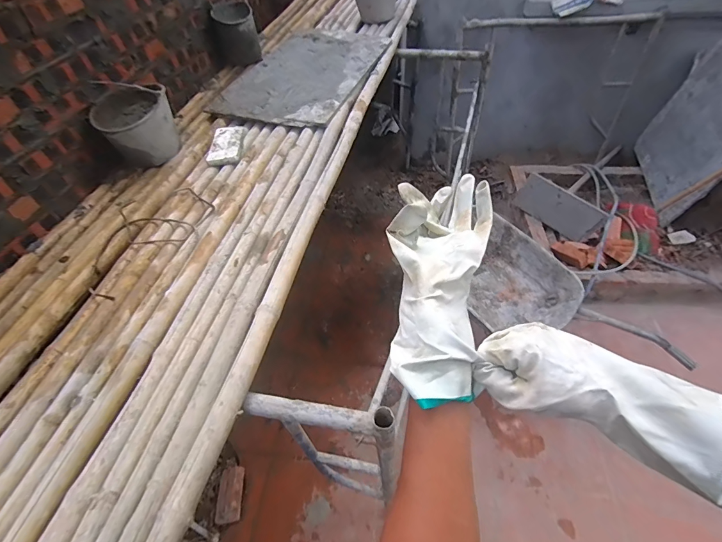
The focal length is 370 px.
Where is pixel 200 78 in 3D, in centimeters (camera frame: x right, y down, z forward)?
(-71.4, -85.3, 162.7)

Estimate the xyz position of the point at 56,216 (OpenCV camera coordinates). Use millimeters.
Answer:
(-918, -165, 1106)

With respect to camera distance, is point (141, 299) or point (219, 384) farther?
point (141, 299)

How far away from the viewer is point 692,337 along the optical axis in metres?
2.042

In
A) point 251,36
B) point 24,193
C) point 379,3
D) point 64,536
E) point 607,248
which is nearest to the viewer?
point 64,536

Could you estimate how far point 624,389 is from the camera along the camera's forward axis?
33.1 cm

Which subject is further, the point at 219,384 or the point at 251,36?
the point at 251,36

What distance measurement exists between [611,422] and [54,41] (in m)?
1.499

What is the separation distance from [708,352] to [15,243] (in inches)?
120.35

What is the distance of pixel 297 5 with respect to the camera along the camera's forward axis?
7.598ft

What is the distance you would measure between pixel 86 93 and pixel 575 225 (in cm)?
251.6

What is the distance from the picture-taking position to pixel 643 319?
213.3 centimetres

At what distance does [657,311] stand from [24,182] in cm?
288.1

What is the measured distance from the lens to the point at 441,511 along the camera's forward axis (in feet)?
1.052

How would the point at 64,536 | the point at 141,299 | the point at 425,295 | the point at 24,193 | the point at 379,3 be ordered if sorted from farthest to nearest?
the point at 379,3 → the point at 24,193 → the point at 141,299 → the point at 64,536 → the point at 425,295

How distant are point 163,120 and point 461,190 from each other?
1.120 m

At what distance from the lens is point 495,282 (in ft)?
6.173

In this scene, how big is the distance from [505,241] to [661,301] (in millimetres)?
1016

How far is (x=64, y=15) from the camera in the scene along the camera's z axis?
40.58 inches

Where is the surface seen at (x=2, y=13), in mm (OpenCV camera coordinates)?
(-879, -630, 899)

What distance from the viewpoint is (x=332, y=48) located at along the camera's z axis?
1.764 metres

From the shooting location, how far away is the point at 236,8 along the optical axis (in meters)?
1.785

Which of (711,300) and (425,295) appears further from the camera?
(711,300)
